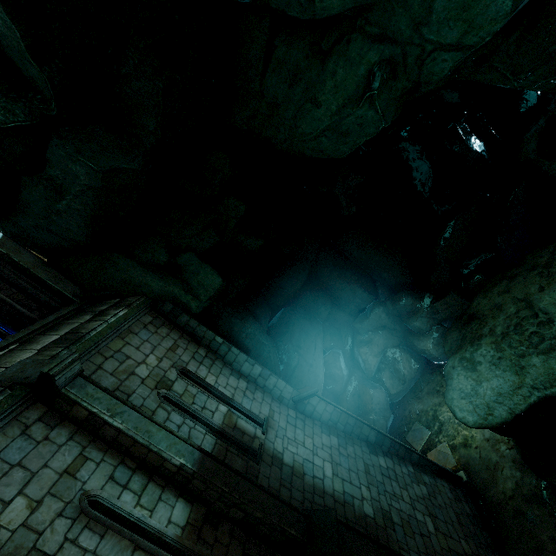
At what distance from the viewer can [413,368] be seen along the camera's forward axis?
1630 centimetres

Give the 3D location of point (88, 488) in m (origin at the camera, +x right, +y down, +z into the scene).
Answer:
(-3.24, 3.60, 4.75)

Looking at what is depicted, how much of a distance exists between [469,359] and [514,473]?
19.2ft

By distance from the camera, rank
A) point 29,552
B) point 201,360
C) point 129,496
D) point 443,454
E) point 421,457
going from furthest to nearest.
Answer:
point 443,454, point 421,457, point 201,360, point 129,496, point 29,552

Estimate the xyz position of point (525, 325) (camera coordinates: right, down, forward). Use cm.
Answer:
(628, 120, 706)

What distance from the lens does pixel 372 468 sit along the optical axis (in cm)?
913

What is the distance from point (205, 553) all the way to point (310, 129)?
31.7 ft

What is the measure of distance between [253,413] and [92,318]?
5.23 meters

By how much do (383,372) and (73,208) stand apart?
16.6 meters

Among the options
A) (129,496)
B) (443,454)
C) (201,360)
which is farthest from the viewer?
(443,454)

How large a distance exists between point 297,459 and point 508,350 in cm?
633

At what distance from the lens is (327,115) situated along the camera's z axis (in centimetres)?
702

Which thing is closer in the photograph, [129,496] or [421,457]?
[129,496]

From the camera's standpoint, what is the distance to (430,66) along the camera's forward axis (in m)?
5.31

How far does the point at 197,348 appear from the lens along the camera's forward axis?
893cm

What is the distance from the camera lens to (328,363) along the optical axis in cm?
1655

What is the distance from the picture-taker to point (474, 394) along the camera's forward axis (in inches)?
281

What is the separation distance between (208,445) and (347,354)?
1236 cm

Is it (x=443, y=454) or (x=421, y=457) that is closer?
(x=421, y=457)

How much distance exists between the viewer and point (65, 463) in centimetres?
482

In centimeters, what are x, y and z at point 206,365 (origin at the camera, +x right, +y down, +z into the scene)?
(-222, 270, 860)

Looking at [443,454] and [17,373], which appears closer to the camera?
[17,373]

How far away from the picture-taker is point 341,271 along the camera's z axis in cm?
1667
